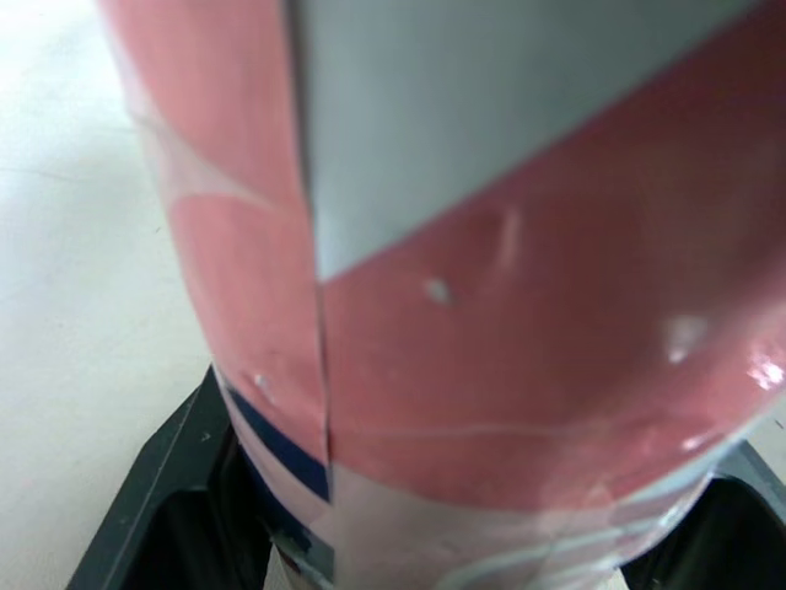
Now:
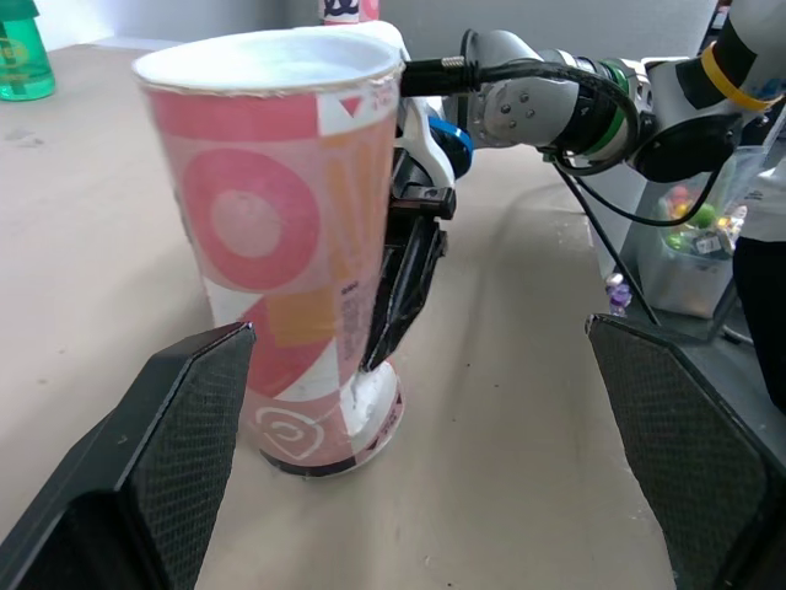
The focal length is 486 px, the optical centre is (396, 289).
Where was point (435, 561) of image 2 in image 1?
out of view
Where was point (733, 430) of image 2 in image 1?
on the gripper
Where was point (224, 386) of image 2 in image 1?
on the gripper
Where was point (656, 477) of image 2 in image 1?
on the gripper
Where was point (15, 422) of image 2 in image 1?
out of view
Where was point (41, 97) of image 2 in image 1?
out of view
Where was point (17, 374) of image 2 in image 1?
out of view
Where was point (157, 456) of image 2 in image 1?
on the gripper
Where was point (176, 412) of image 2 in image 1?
on the gripper
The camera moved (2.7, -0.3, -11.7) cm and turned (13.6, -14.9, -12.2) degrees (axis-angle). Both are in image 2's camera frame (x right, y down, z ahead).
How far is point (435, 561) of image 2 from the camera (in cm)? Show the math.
Same point in image 1: out of view, so can't triangulate
Depth by eye ≈ 16.3 cm
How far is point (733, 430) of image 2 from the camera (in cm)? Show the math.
Same point in image 1: it moves with the camera, so can't triangulate
Depth by eye ≈ 6.0 cm
